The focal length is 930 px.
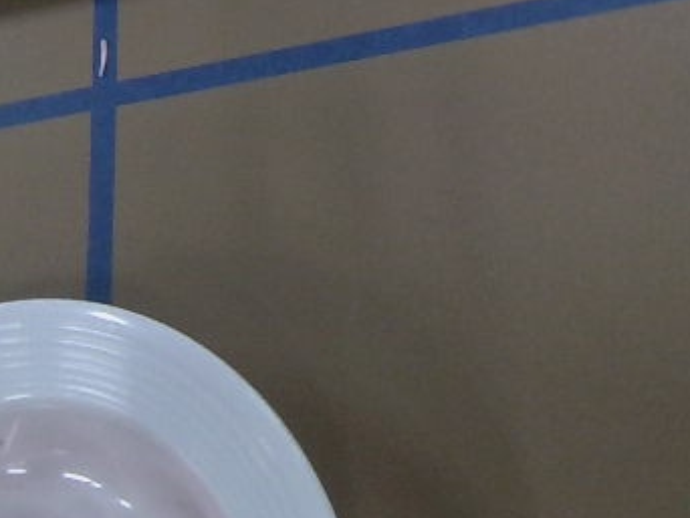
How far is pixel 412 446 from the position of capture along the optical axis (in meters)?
0.290

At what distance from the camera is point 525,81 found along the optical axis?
30.0 cm

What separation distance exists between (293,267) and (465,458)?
0.275ft

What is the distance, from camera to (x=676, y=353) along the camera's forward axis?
268mm

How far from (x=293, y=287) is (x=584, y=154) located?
0.104 meters

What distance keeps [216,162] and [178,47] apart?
50 millimetres

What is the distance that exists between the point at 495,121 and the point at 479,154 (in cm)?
1.2

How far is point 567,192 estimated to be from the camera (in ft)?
0.945

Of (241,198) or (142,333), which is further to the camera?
(241,198)

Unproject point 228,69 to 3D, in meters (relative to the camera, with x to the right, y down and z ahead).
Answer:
(-0.042, -0.069, 0.338)

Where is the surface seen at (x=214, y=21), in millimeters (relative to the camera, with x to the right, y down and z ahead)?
(-48, -88, 345)

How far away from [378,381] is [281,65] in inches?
4.62

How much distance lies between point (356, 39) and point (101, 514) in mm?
175

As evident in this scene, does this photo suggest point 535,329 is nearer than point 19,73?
Yes

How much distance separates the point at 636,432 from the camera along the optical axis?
268 mm

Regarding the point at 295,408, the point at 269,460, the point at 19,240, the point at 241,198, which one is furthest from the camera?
the point at 19,240

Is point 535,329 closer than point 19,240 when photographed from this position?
Yes

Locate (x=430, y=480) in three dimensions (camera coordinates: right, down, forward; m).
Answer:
(0.026, 0.066, 0.286)

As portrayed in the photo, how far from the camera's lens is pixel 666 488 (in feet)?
0.862

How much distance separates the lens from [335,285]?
30.8 centimetres

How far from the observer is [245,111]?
1.092ft

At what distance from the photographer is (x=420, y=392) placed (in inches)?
11.50

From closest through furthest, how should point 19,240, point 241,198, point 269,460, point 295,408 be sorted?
point 269,460
point 295,408
point 241,198
point 19,240
